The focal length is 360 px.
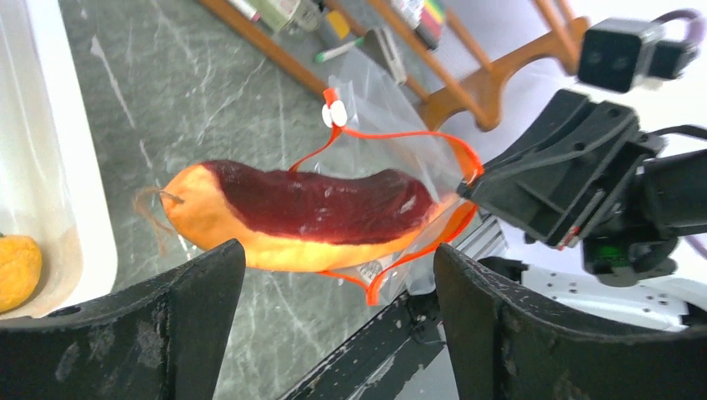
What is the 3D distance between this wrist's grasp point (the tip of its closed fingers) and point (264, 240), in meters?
0.09

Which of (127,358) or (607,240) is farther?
(607,240)

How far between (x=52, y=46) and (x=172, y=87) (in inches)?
7.75

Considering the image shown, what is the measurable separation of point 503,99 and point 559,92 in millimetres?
526

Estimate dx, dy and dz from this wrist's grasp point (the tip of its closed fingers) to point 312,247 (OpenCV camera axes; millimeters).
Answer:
(-20, 11, 83)

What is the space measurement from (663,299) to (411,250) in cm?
42.7

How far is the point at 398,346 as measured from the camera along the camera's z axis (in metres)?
0.54

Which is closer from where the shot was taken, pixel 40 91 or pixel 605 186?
pixel 40 91

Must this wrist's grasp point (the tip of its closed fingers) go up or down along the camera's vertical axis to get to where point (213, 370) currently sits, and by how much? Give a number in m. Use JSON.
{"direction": "down", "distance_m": 0.035}

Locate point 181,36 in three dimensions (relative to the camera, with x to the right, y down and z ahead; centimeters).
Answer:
(-20.4, -19.8, 42.4)

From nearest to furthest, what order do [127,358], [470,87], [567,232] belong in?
1. [127,358]
2. [567,232]
3. [470,87]

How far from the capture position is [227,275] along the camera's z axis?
124mm

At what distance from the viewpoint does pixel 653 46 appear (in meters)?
0.23

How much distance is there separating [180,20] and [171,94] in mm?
100

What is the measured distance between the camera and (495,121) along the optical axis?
558 mm

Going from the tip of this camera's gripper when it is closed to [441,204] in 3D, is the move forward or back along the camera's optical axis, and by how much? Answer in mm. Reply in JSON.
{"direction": "forward", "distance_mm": 85}

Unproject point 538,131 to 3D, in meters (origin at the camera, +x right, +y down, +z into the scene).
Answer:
(0.126, -0.048, 0.243)

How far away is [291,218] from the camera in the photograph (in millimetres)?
233

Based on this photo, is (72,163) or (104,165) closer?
(72,163)

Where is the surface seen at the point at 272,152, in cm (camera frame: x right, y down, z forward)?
(-10.6, -6.6, 47.5)

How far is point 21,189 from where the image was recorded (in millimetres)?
290

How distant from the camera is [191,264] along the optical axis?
0.11 metres

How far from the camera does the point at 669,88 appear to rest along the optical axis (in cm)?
56.6

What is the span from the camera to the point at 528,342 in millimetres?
65

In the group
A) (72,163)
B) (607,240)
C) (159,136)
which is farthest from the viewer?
(159,136)

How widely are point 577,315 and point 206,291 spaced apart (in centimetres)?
9.6

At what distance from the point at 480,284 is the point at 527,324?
0.089ft
